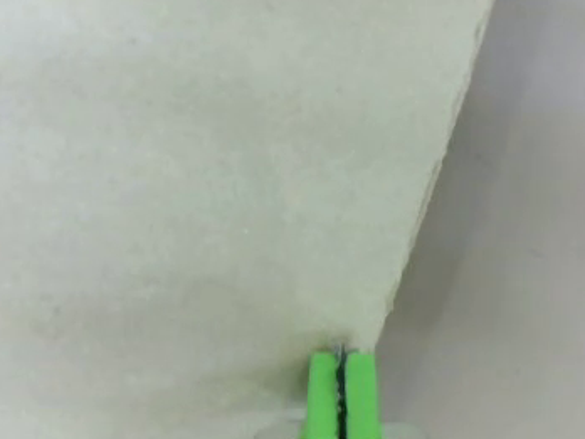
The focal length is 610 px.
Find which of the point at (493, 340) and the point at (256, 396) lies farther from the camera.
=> point at (493, 340)
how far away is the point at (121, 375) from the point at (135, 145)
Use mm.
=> 51
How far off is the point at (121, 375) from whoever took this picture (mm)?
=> 124
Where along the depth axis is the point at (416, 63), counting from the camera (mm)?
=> 108
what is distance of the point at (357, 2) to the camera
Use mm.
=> 102
